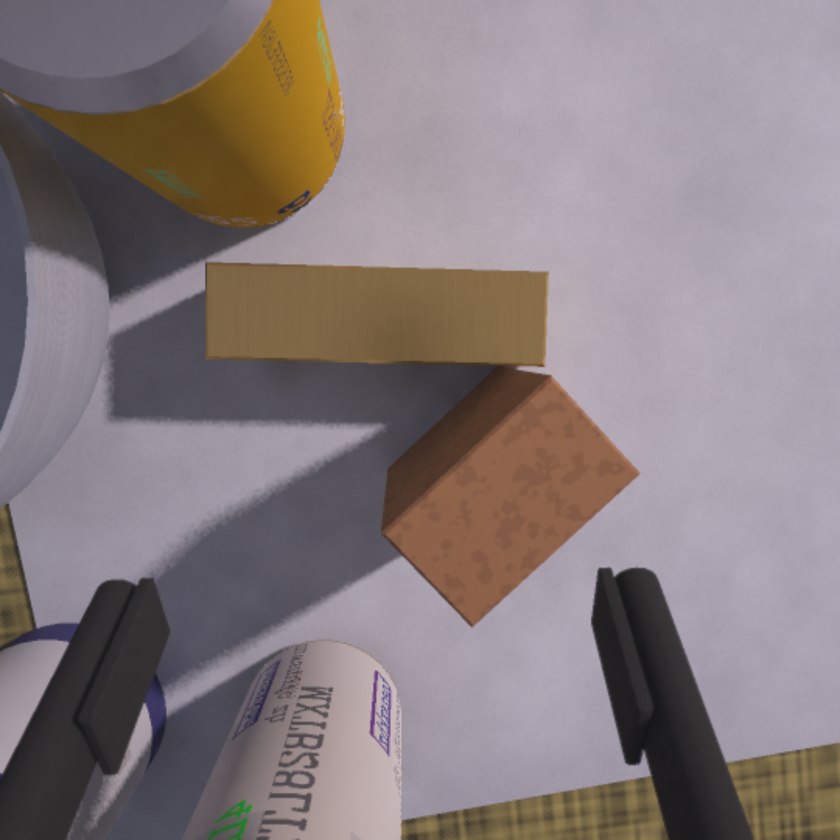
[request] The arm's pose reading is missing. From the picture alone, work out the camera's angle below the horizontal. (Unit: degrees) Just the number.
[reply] 84
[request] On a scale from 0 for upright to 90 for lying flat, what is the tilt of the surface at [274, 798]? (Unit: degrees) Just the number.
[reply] 0
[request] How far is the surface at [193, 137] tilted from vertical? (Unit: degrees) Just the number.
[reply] 0
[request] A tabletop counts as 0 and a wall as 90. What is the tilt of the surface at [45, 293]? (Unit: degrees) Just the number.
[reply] 89
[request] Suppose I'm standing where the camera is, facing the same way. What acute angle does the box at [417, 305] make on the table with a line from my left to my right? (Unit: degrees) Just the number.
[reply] 1
